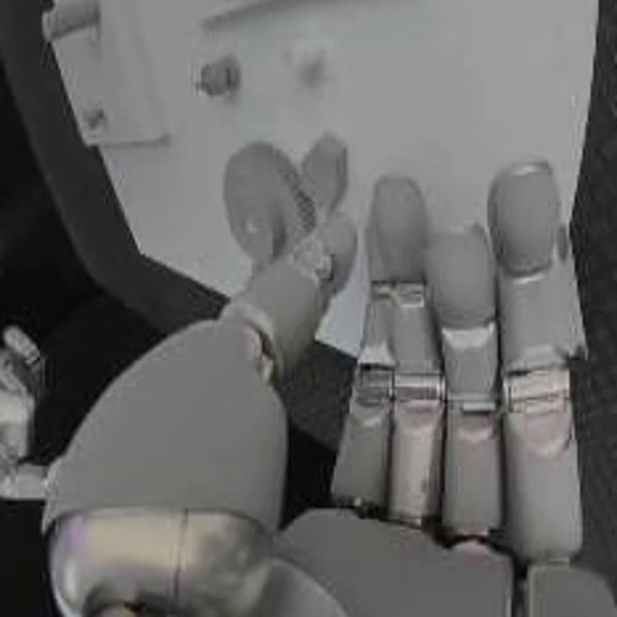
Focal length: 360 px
What's the range from the camera to pixel (470, 14)? 0.091 m
Can you tell me whether pixel (107, 56) or pixel (139, 274) is closer to the camera? pixel (107, 56)
How much distance separates the camera from pixel (33, 125)? 0.446 m
For this image, determine the depth of pixel (477, 117). 0.107 m
